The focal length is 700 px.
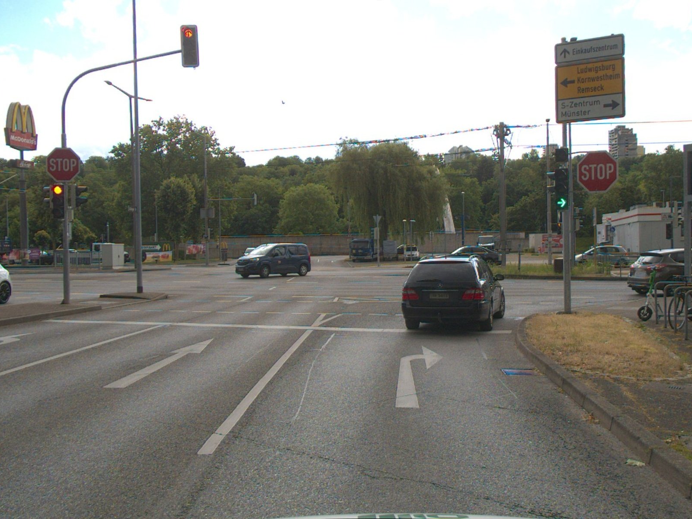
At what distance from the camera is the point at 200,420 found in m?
6.49

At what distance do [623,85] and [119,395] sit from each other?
12.3 metres

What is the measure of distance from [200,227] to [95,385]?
71.9 metres

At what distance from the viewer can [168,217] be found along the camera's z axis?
74103mm

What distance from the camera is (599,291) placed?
24946mm

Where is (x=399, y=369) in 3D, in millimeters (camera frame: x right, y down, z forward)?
(739, 1432, 9572)

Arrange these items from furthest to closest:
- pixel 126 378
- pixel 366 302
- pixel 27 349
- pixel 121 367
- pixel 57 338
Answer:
1. pixel 366 302
2. pixel 57 338
3. pixel 27 349
4. pixel 121 367
5. pixel 126 378

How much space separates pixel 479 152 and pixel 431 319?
30983 mm

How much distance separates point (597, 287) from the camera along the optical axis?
2671 centimetres

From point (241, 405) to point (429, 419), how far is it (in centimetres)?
191

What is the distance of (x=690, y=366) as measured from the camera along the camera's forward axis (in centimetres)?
986

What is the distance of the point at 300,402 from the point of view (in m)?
7.45

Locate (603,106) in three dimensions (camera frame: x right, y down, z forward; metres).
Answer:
(5.70, -3.23, 15.22)

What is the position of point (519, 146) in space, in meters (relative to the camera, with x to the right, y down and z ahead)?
(10.56, -6.54, 42.02)

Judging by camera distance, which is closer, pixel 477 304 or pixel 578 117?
pixel 477 304

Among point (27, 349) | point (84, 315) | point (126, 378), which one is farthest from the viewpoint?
point (84, 315)

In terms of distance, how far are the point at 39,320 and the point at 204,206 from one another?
62875 mm

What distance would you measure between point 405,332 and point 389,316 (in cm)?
339

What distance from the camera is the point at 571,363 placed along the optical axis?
9.73 meters

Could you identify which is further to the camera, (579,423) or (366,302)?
(366,302)

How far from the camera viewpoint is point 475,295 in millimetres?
13249

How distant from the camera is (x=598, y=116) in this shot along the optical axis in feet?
50.1

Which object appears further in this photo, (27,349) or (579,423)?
(27,349)
